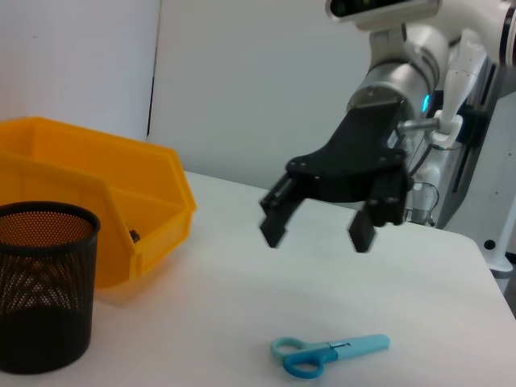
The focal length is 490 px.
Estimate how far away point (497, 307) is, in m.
0.584
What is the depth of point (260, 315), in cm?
48.1
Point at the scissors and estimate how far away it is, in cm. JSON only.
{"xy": [326, 356], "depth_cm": 42.4}
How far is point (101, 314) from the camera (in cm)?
44.1
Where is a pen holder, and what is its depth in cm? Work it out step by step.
Pixel: (40, 291)
Endpoints: (50, 201), (50, 371)
Apparent span = 371 - 201 = 170 px
Physical span ≈ 12.8 cm
Distance from the camera = focal length × physical span / apparent span = 490 × 12.8 / 170 = 36.9 cm
